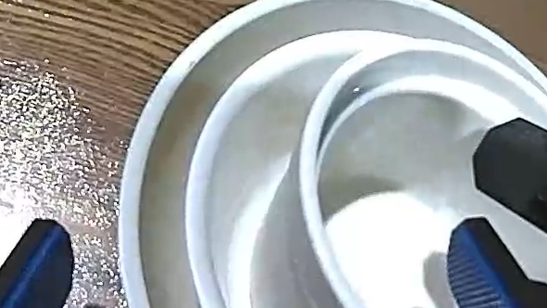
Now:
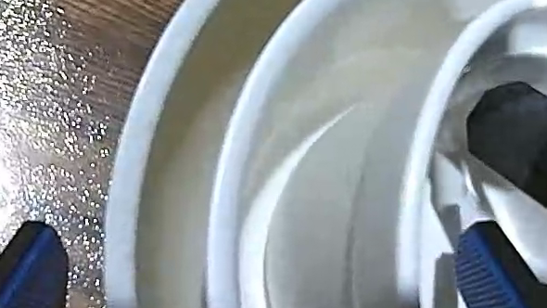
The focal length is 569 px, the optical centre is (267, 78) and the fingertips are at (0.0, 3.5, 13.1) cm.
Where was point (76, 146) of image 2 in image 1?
[105, 218]
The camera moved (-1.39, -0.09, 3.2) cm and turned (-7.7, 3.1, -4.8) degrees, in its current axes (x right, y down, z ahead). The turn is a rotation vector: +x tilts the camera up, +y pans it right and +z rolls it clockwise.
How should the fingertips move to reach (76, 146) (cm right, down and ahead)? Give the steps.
Match in image 1: (105, 218)
Lens distortion: too large to triangulate
Estimated depth ≈ 12.9 cm
Right of the camera ≈ -4.5 cm
Down from the camera ≈ 1.6 cm
From the fingertips = (right, down, depth) − fingertips = (-4.5, 1.6, 12.9) − (0.0, 3.5, 13.1) = (-4.5, -1.9, -0.2) cm
If I closed now, would that point be between the fingertips? maybe
